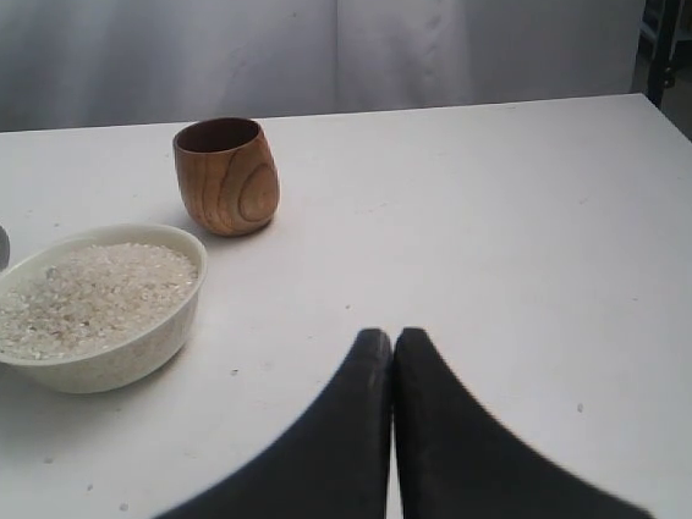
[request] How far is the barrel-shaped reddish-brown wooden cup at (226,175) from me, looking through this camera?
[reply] I'd say 17.6 inches.
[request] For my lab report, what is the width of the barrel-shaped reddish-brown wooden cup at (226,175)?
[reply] 2.9 inches, roughly.
